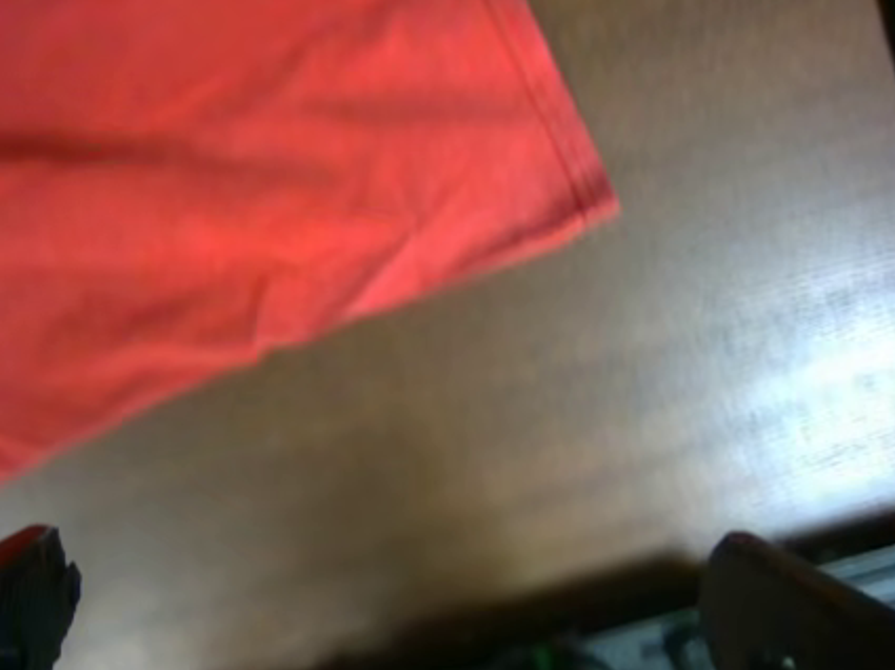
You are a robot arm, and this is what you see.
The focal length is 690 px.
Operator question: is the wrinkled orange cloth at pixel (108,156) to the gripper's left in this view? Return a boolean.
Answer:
True
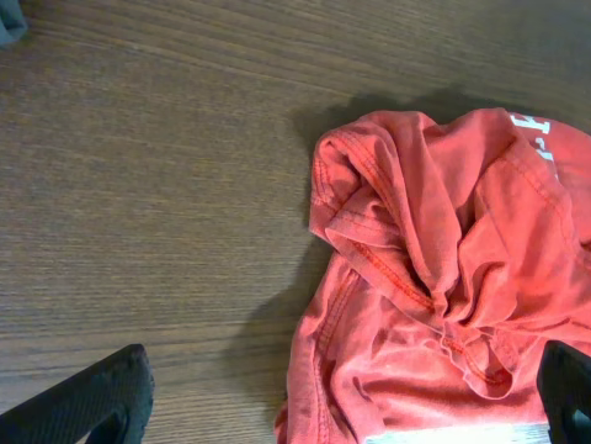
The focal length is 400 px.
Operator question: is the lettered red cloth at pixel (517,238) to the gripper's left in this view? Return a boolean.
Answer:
False
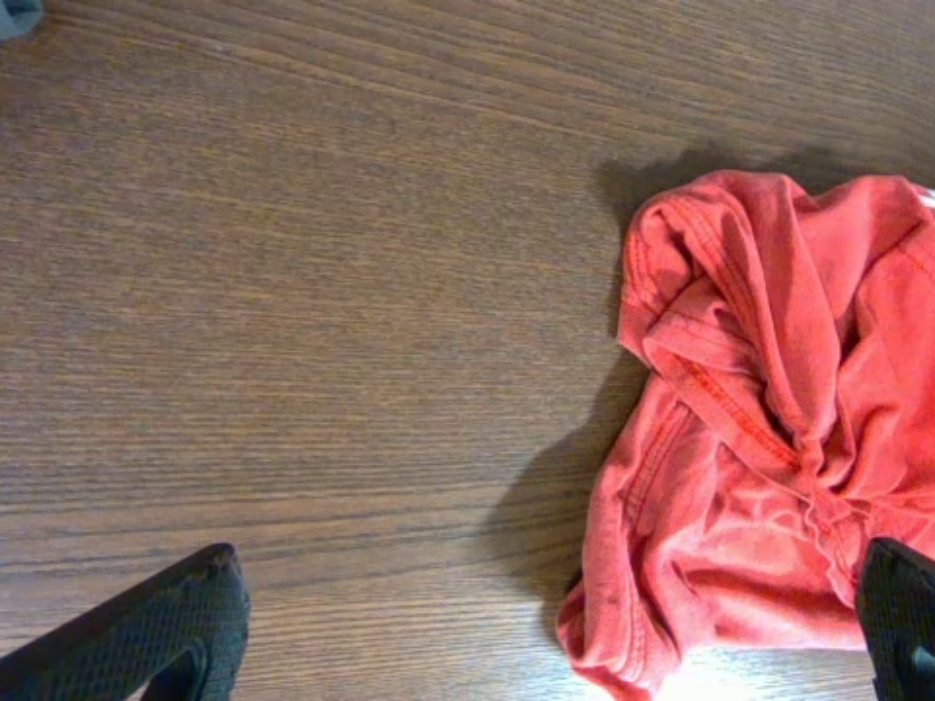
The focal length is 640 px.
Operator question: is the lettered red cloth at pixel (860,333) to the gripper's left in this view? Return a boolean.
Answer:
False
